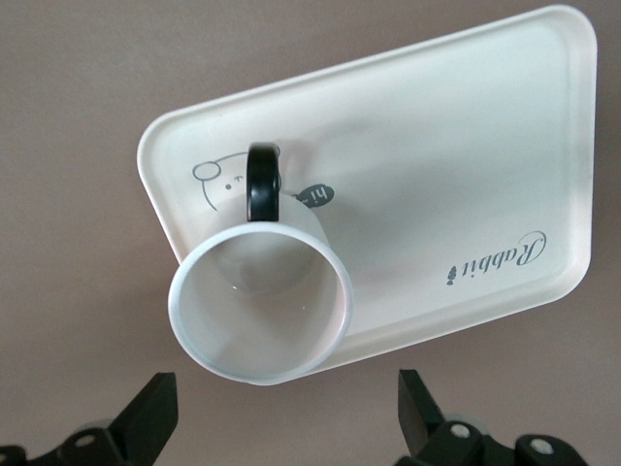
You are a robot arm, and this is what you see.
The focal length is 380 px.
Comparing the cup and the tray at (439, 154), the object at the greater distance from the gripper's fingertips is the tray.
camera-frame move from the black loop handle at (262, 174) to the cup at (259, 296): 15 millimetres to the left, 76 millimetres down and 97 millimetres forward
